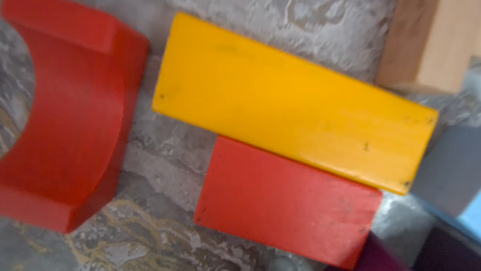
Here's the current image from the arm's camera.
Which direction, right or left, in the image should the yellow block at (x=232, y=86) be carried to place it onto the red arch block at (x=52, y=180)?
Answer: left
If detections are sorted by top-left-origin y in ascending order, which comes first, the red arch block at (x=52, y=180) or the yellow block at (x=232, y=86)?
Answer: the yellow block
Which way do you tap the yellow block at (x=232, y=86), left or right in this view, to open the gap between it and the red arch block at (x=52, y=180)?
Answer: right
